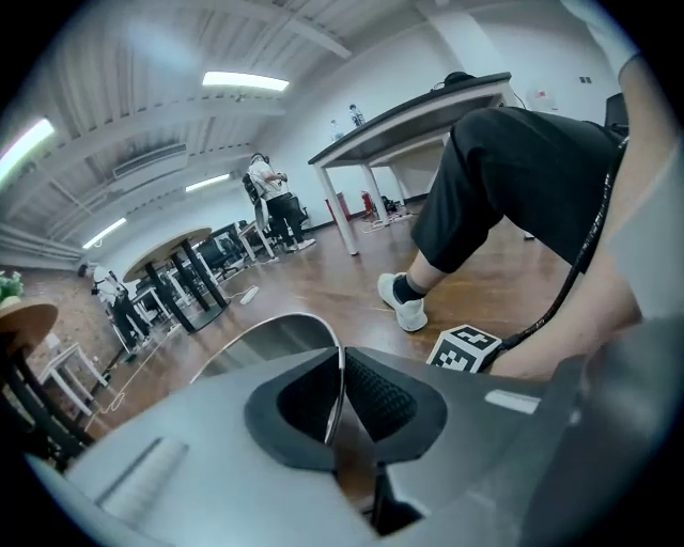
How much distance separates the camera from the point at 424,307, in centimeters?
50.4cm.
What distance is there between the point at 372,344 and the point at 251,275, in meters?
2.233m.
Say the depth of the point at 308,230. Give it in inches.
165.9in.
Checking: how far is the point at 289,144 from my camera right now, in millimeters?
2998mm.
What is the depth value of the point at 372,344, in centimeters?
45.9cm.
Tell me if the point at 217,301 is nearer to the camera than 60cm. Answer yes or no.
No.
